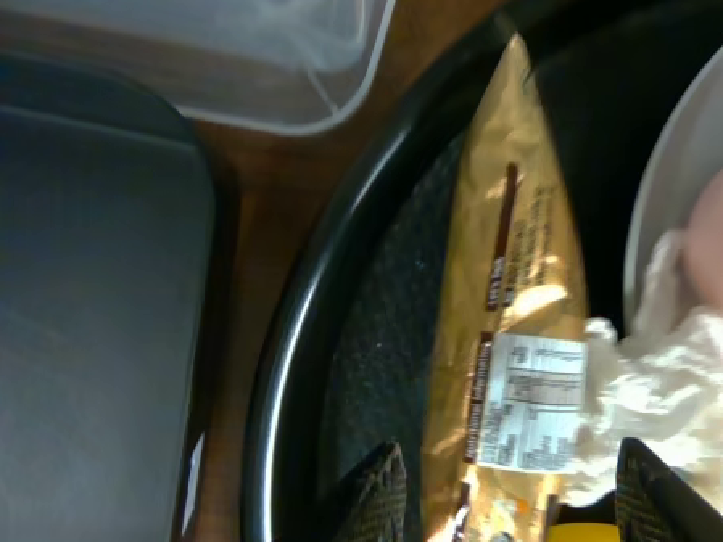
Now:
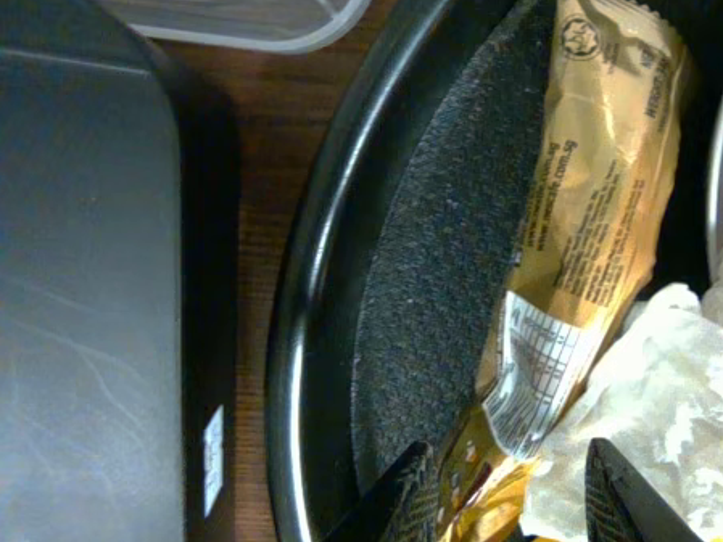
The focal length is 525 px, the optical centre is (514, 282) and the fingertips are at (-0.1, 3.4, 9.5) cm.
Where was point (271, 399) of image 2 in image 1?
[255, 414]
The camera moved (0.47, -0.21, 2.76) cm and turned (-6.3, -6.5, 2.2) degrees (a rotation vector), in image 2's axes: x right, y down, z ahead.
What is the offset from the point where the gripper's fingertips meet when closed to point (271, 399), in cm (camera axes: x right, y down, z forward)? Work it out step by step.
Same point in image 1: (255, 414)
Lens distortion: small
With the camera's turn undone = (255, 414) rotated by (6.3, 6.5, -2.2) degrees = (334, 357)
Parallax in x = 334 - 271 = 63 px
Pixels from centre = 334 - 514 = -180 px
Depth = (focal length × move right - pixels from centre × move ahead) / parallax = (525 × 0.47 - (-180) × 2.76) / 63 = (246.75 - (-496.8)) / 63 = 743.55 / 63 = 11.8 cm
Right of the camera = (x - centre x) × depth / focal length = (271 - 514) × 11.8 / 525 = -5.5 cm
Down from the camera = (y - centre y) × depth / focal length = (399 - 282) × 11.8 / 525 = 2.6 cm
From the fingertips = (right, down, depth) - fingertips = (-5.5, 2.6, 11.8) - (-0.1, 3.4, 9.5) = (-5.4, -0.8, 2.3) cm
Would closing now pinch that exact spot? no
